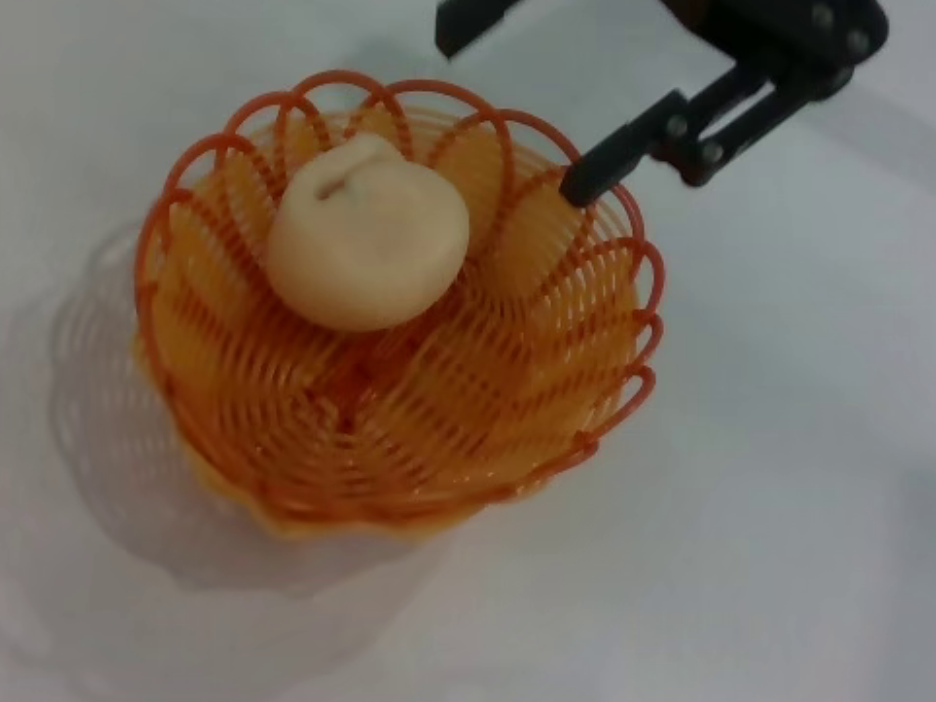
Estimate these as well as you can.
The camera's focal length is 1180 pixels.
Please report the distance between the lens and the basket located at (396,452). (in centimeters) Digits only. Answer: 30.4
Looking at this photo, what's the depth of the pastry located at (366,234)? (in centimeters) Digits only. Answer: 31.3
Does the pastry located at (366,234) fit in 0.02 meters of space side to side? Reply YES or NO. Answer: NO.
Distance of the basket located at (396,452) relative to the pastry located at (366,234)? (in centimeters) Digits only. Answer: 5.8
